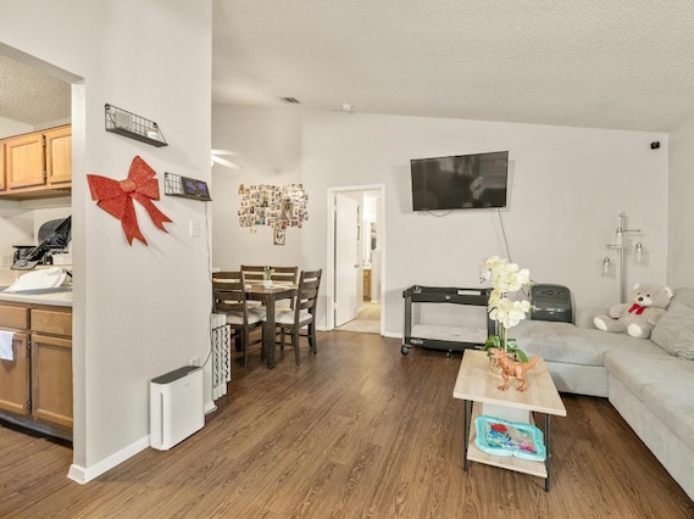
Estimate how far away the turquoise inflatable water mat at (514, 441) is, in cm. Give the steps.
Endpoints: (475, 433), (544, 444)
Real size ≈ 37.4 cm
Size in the image = sqrt((544 - 475)^2 + (444 - 433)^2) = 70 px
Focal length ≈ 350 px
Depth = focal length * real size / size in the image = 350 * 37.4 / 70 = 187.0 cm
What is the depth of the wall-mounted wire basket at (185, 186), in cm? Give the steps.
Endpoints: (164, 183), (209, 191)
Real size ≈ 29.9 cm
Size in the image = sqrt((209 - 164)^2 + (191 - 183)^2) = 46 px
Depth = focal length * real size / size in the image = 350 * 29.9 / 46 = 227.5 cm
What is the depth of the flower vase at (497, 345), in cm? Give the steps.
Endpoints: (496, 322), (497, 372)
Real size ≈ 29.6 cm
Size in the image = sqrt((497 - 496)^2 + (372 - 322)^2) = 50 px
Depth = focal length * real size / size in the image = 350 * 29.6 / 50 = 207.2 cm
